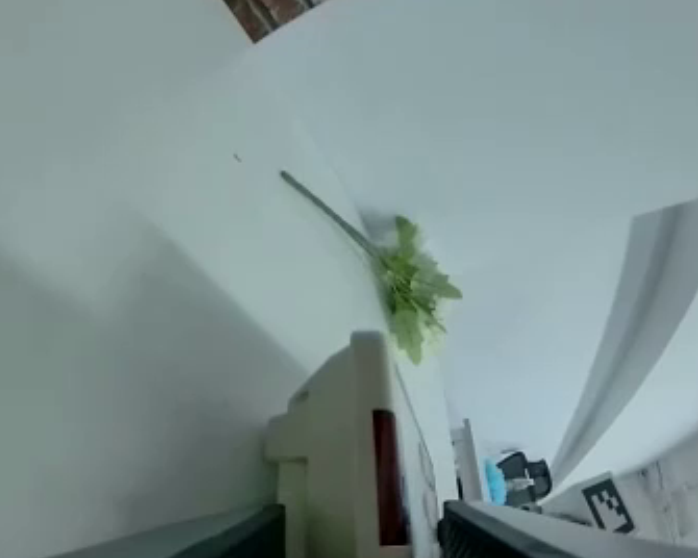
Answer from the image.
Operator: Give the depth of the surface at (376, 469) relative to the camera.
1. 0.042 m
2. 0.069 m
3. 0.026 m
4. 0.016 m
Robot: 2
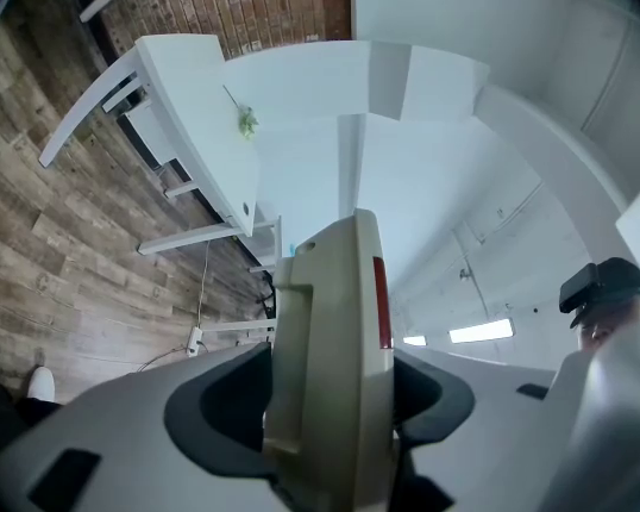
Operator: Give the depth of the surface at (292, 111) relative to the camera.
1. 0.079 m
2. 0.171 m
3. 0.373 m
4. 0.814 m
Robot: 4
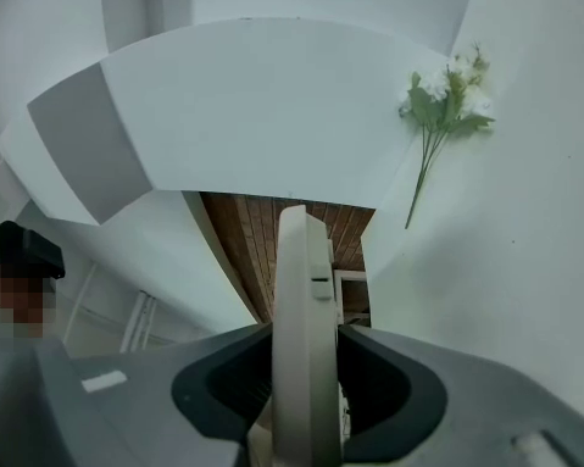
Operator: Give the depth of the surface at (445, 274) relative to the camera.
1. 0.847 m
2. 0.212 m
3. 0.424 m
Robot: 2
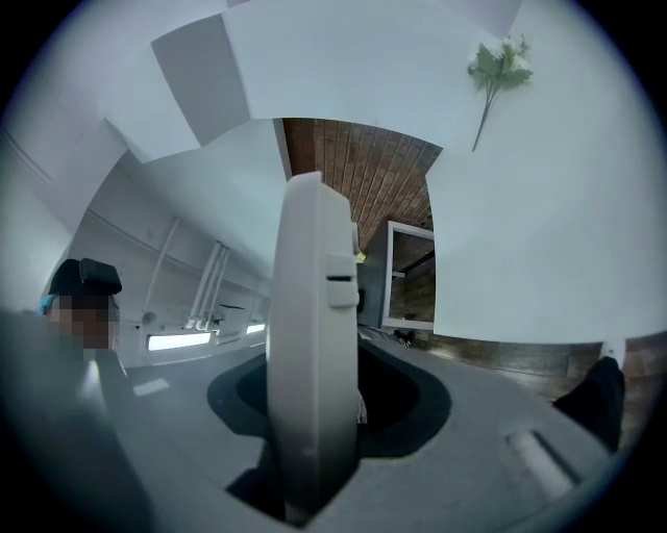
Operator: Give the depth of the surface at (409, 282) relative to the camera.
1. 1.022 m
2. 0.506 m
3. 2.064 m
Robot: 3
